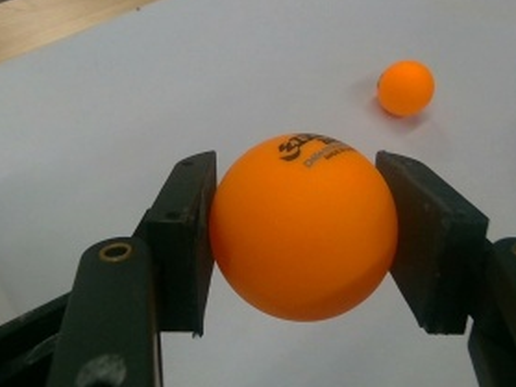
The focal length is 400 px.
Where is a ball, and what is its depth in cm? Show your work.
Pixel: (405, 82)
Opposite edges: (378, 88), (433, 88)
Apparent size = 433 - 378 = 55 px
True size ~ 3.8 cm
Depth = focal length * true size / apparent size = 400 * 3.8 / 55 = 27.6 cm
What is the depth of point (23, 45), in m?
0.344
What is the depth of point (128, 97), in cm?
29.4
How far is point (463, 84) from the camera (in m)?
0.338
